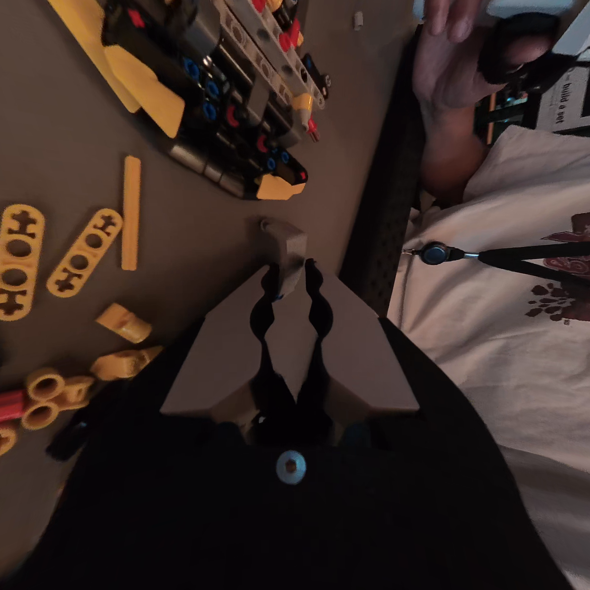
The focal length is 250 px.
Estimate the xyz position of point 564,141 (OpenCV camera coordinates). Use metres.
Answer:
(0.385, -0.219, 0.353)

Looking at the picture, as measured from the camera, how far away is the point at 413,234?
0.366 m

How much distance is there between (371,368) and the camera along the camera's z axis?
0.248ft

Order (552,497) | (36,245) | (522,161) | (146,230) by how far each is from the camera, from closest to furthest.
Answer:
(36,245) → (146,230) → (552,497) → (522,161)

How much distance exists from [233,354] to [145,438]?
0.030 meters

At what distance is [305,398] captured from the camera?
0.189m

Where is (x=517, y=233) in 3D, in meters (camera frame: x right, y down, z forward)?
(0.283, -0.078, 0.316)

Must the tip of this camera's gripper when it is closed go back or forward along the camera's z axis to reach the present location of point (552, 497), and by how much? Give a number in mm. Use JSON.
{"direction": "forward", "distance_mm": 75}

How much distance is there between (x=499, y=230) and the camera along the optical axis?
32.3cm

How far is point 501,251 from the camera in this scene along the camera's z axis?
0.304 meters

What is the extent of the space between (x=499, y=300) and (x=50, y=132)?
409 mm

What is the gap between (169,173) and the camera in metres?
0.100

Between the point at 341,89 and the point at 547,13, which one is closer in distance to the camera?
the point at 547,13

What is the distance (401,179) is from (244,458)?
0.998 ft

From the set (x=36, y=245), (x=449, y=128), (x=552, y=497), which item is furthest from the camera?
(x=449, y=128)

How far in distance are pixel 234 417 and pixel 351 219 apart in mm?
206

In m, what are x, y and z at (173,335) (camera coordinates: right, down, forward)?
(-0.053, 0.018, 0.108)

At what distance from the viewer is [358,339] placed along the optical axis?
0.282 feet

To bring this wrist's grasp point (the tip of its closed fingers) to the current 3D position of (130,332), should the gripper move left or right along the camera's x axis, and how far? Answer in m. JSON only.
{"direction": "left", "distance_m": 0.054}

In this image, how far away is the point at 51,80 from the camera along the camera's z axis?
71mm

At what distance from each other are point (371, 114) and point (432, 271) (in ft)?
0.693

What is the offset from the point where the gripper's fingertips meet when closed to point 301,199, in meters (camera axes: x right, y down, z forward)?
(0.004, -0.051, 0.016)

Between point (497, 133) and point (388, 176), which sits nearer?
point (388, 176)

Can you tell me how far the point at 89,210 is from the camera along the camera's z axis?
8.1cm

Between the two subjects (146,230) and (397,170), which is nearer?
(146,230)

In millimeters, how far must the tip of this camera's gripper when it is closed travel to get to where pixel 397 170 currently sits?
193
